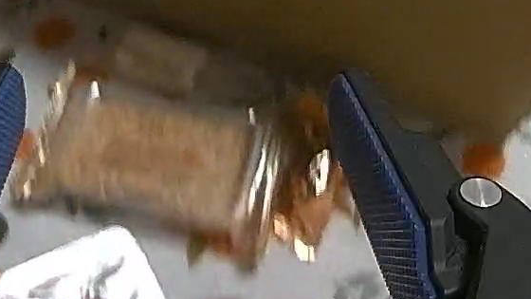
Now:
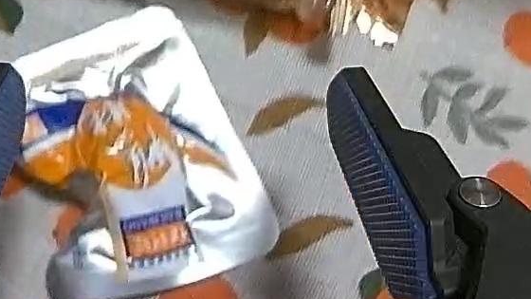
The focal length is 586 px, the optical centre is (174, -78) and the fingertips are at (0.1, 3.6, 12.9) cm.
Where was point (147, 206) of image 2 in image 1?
out of view
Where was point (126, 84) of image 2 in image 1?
[94, 295]
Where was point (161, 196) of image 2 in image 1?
out of view
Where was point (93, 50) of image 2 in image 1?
[66, 268]
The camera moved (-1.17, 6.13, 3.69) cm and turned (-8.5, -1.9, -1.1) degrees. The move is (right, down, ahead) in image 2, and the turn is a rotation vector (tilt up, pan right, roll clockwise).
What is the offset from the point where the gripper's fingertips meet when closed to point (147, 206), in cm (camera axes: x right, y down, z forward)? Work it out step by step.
Match in image 1: out of view, so can't triangulate
Depth by eye ≈ 13.7 cm
Right of the camera ≈ -0.7 cm
Down from the camera ≈ 7.3 cm
From the fingertips = (right, down, depth) - fingertips = (-0.7, 7.3, 13.7) - (0.1, 3.6, 12.9) = (-0.8, 3.7, 0.8) cm
Between the fingers? no
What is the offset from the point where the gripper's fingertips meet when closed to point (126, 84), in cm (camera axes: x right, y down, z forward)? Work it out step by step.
Match in image 1: (94, 295)
Lens distortion: too large to triangulate
Depth by eye ≈ 16.5 cm
Right of the camera = (x - centre x) * depth / focal length = (126 - 174) * 16.5 / 586 = -1.4 cm
Down from the camera = (y - centre y) * depth / focal length = (84 - (-78)) * 16.5 / 586 = 4.6 cm
From the fingertips = (right, down, depth) - fingertips = (-1.4, 4.6, 16.5) - (0.1, 3.6, 12.9) = (-1.5, 1.0, 3.6) cm
Between the fingers? no
